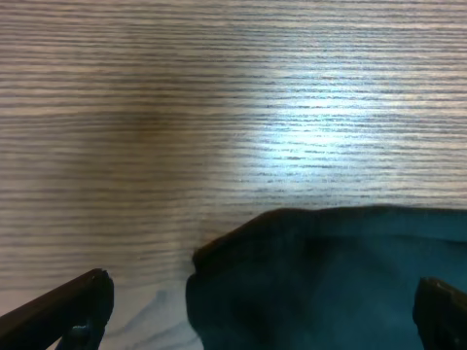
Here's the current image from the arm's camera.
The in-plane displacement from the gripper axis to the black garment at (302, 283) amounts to 2.0cm right and 5.2cm down.
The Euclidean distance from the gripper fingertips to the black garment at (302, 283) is 7.7cm.
